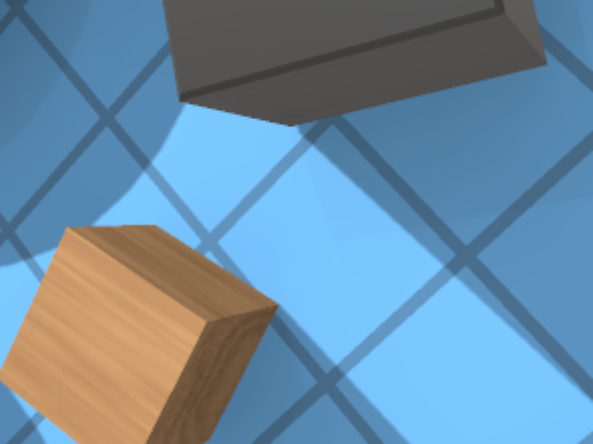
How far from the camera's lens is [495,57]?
0.132 metres

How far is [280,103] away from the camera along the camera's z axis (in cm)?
13.7

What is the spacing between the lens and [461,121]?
0.151 meters

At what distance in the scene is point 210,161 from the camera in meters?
0.168

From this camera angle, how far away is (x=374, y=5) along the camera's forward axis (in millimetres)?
112

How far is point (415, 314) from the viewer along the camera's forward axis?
0.155 meters

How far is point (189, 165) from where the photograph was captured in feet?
0.555

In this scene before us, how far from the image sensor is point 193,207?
0.554 feet

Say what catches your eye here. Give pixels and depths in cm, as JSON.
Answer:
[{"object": "block", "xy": [135, 344], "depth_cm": 14.1}]
